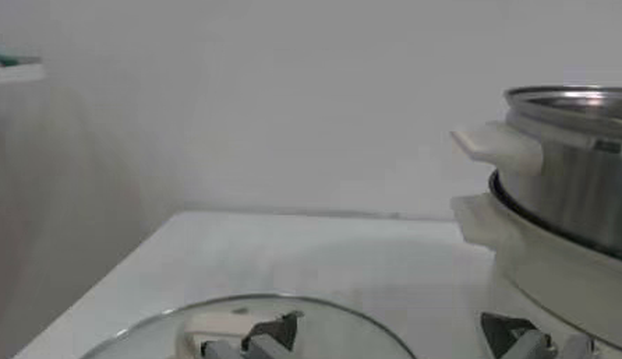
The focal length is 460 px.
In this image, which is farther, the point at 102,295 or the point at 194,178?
the point at 194,178

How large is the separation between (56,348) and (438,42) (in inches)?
21.27

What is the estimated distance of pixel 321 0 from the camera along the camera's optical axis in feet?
1.998

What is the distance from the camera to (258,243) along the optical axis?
1.958 feet

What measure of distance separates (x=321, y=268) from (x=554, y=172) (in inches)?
12.71

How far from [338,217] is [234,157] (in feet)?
0.568

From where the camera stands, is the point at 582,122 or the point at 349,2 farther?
the point at 349,2

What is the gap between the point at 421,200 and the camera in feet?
2.190

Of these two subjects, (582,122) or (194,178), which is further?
(194,178)

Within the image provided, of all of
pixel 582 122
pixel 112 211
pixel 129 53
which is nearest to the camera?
pixel 582 122

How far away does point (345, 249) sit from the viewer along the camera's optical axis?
0.582 m

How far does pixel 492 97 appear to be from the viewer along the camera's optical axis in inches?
24.14

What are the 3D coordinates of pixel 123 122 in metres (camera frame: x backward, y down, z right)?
(-0.692, -0.079, -0.262)

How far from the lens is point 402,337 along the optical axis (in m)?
0.406

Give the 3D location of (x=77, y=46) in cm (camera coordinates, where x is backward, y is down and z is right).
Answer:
(-66.9, -17.6, -31.0)

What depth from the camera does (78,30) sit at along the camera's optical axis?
2.170ft

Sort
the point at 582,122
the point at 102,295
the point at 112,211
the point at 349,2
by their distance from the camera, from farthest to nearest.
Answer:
the point at 112,211
the point at 349,2
the point at 102,295
the point at 582,122

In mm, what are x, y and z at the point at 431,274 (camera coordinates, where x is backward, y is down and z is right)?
(-515, 110, 141)

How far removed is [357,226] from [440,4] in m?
0.314

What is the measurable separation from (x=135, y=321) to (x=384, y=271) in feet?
0.863

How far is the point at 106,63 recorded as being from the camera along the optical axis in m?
0.670

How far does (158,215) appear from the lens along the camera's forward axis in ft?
2.390

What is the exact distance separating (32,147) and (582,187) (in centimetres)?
73.2
